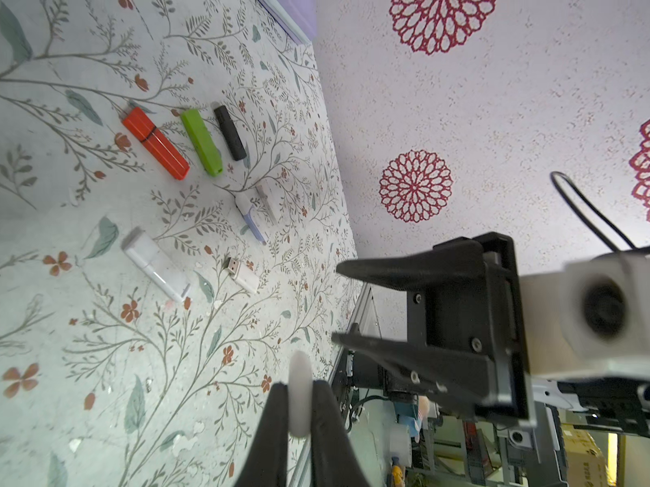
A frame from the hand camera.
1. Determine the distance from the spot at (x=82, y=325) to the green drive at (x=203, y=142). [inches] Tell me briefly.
distance from the spot at (x=82, y=325) to the green drive at (x=203, y=142) is roughly 6.3in
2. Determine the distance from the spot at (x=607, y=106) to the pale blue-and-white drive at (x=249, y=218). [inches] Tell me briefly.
distance from the spot at (x=607, y=106) to the pale blue-and-white drive at (x=249, y=218) is roughly 28.9in
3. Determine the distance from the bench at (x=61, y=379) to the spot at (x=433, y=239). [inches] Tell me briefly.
distance from the bench at (x=61, y=379) to the spot at (x=433, y=239) is roughly 29.8in
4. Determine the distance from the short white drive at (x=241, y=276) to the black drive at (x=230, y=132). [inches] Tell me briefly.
distance from the short white drive at (x=241, y=276) to the black drive at (x=230, y=132) is roughly 5.4in
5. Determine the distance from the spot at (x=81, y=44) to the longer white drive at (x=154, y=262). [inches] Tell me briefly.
distance from the spot at (x=81, y=44) to the longer white drive at (x=154, y=262) is roughly 5.3in
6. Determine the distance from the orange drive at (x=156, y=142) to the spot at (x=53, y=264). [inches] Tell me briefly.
distance from the orange drive at (x=156, y=142) to the spot at (x=53, y=264) is roughly 4.0in
